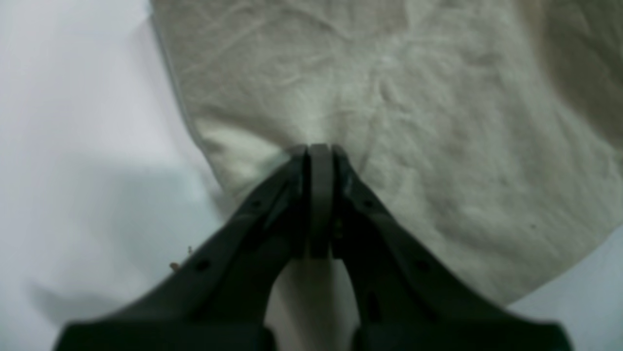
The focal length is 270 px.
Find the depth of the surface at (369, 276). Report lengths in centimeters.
I'd say 7.9 cm.
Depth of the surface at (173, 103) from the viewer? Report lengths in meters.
It's 0.129 m away.
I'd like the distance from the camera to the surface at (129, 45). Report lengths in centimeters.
I'd say 12.7 cm.
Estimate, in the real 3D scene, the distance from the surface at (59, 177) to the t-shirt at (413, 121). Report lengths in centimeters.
It's about 17.7 cm.
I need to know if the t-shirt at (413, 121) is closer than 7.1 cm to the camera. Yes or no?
no
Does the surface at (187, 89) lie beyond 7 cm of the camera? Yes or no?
yes
